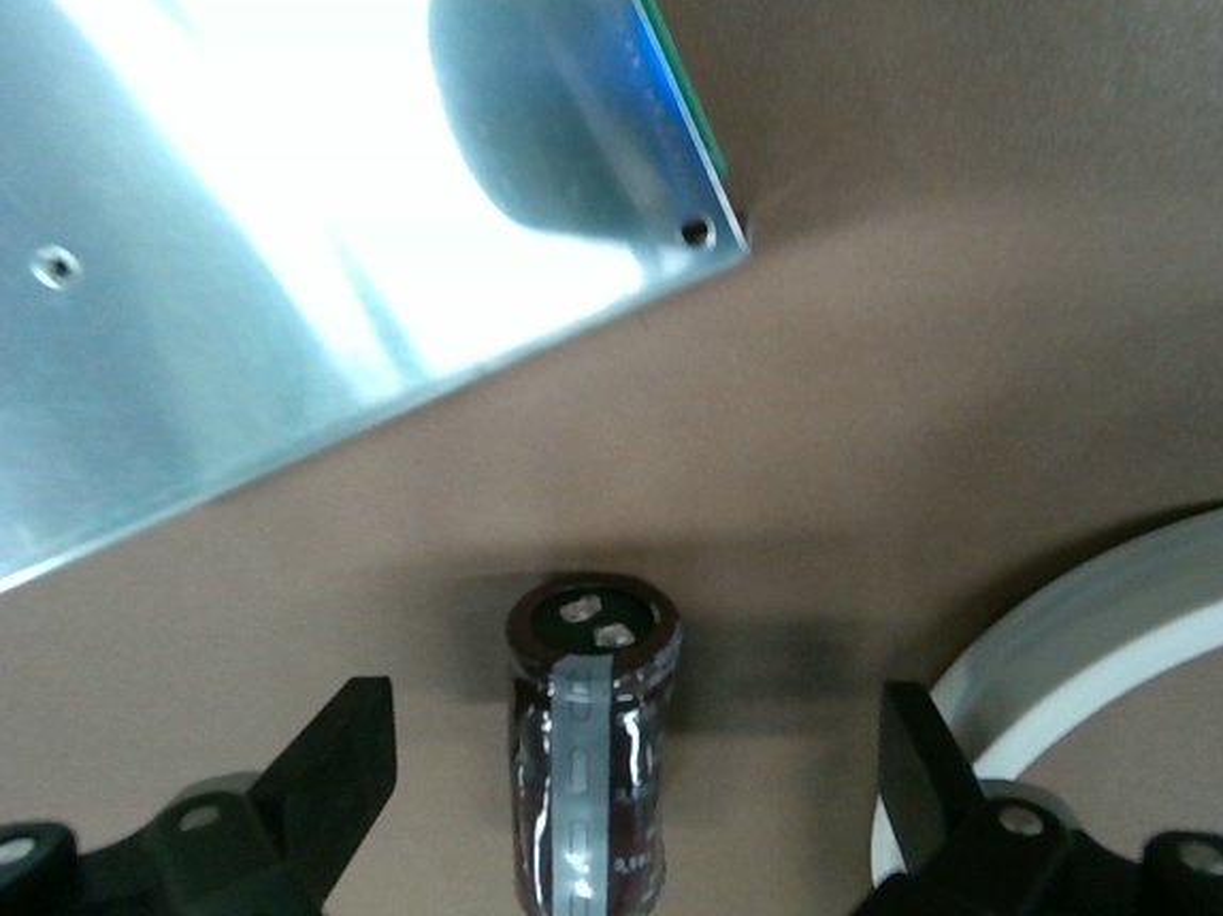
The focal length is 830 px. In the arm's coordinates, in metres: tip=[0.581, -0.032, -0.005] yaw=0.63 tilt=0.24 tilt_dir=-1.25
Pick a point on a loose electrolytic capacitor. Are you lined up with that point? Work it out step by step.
Loose electrolytic capacitor: pixel (599, 748)
Going straight down, the gripper lands at: (636, 726)
Offset right in the picture ≈ -0.002 m
Offset up in the picture ≈ 0.016 m (as if seen from straight overhead; perspective puts the point's pixel below the landing spot)
Picture right, in the arm's axes = (cos(yaw), sin(yaw)) = (cos(0.63), sin(0.63)) = (0.808, 0.589)
Picture up, in the arm's axes = (-sin(yaw), cos(yaw)) = (-0.589, 0.808)
Move = offset right × picture right + offset up × picture up = -0.002 × (0.808, 0.589) + 0.016 × (-0.589, 0.808) = (-0.011, 0.012) m
Goal = tip + move = (0.581, -0.032) + (-0.011, 0.012) = (0.570, -0.020) m
Distance to move = √((-0.011)² + 0.012²) = 0.016 m
Lined up (within 0.02 m)? 0.016 < 0.02, so yes
